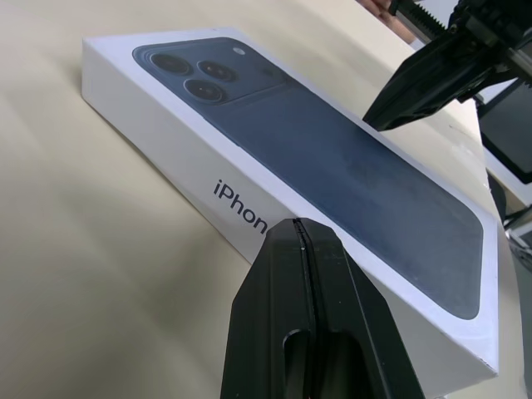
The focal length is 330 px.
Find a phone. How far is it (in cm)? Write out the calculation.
Location: (366, 189)
Endpoints: (183, 42), (480, 277)
Size in pixels = sqrt((480 - 183)**2 + (277 - 42)**2) = 379 px
Real size ~ 15.6 cm
Depth = focal length * real size / size in pixels = 330 * 15.6 / 379 = 13.6 cm
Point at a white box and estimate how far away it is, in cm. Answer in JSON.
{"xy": [243, 199], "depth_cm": 10.7}
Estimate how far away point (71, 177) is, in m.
0.107
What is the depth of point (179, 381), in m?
0.087
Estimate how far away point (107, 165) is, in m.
0.117
